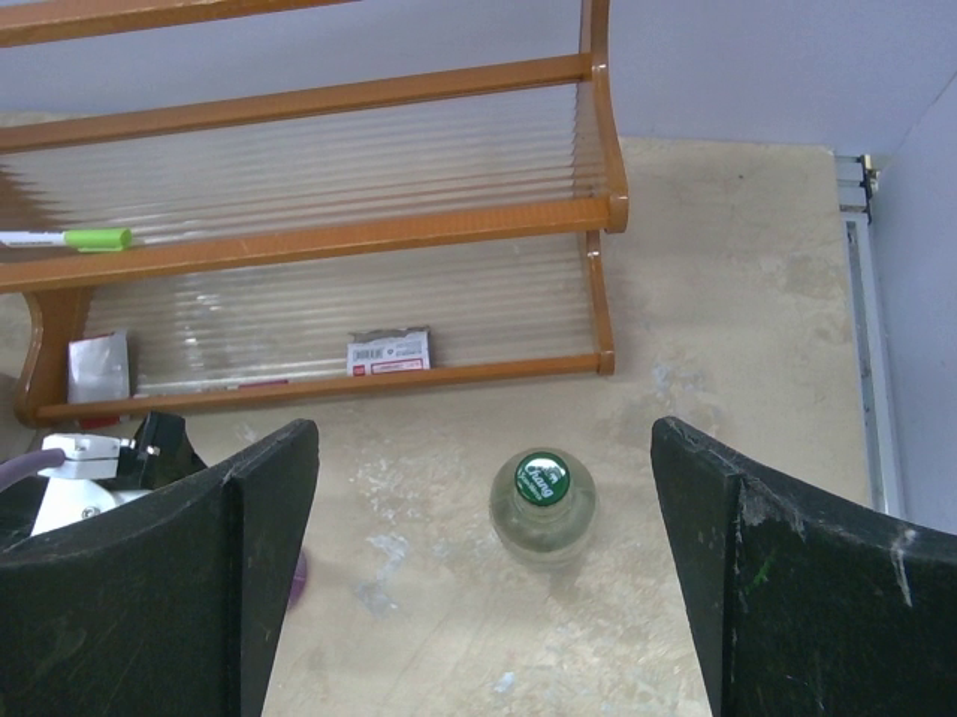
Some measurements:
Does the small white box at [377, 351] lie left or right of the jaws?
Left
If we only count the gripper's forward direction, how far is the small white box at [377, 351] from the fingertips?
9.2 inches
